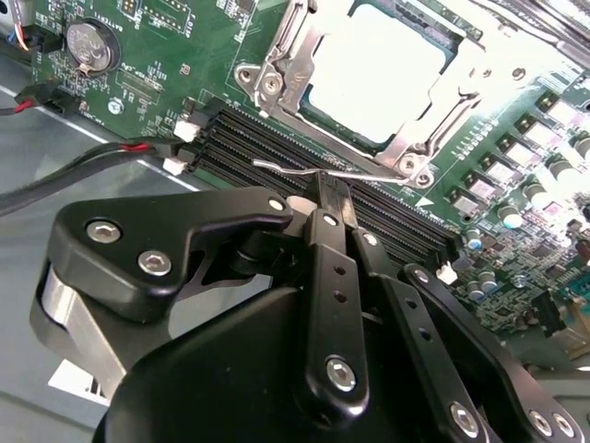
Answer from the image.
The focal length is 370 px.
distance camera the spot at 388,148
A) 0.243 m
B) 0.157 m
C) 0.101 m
B

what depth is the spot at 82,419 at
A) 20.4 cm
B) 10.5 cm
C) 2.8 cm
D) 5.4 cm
B

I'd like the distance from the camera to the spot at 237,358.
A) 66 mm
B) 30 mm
A

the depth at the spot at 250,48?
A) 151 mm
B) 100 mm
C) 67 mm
A

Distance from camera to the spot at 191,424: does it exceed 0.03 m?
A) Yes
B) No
A

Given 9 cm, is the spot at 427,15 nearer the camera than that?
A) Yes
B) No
B

